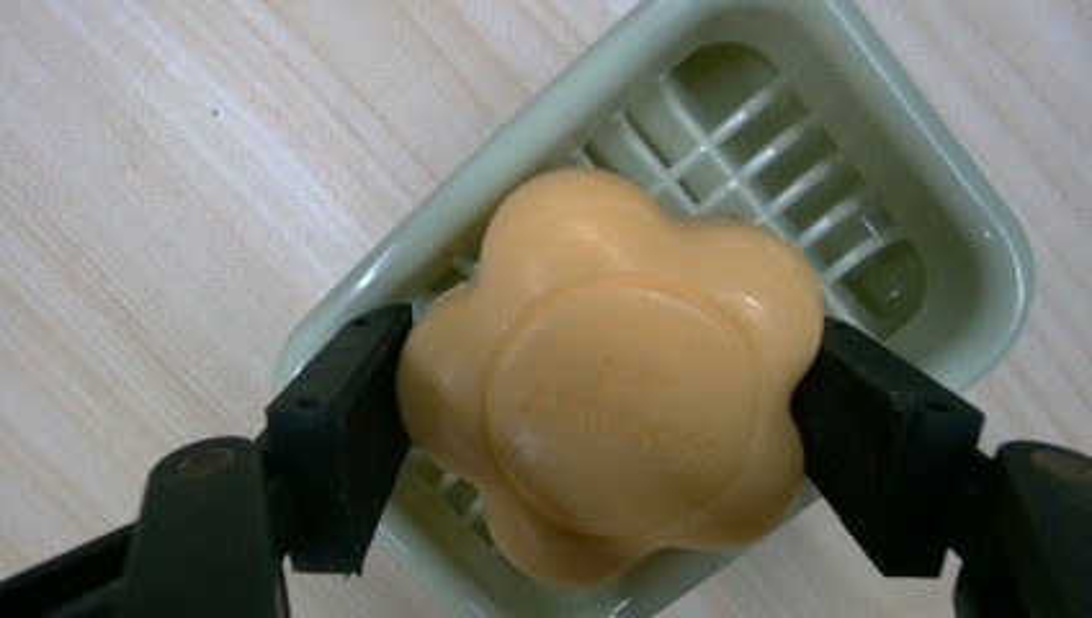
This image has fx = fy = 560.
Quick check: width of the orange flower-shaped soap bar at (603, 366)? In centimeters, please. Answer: approx. 5.9 centimeters
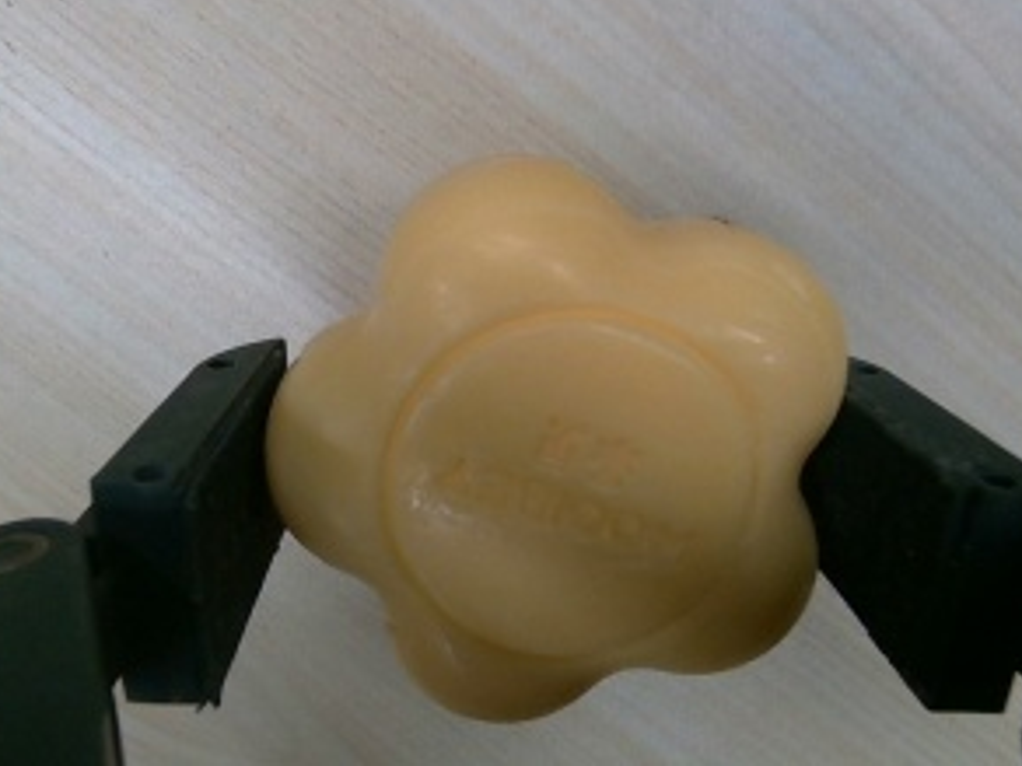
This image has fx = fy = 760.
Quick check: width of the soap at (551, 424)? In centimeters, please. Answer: approx. 5.8 centimeters
